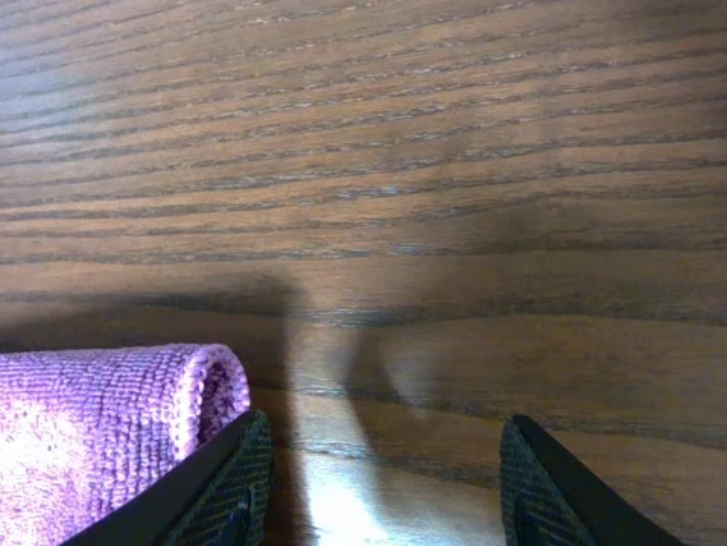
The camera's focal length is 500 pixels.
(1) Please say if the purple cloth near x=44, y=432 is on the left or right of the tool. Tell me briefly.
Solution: Left, no doubt.
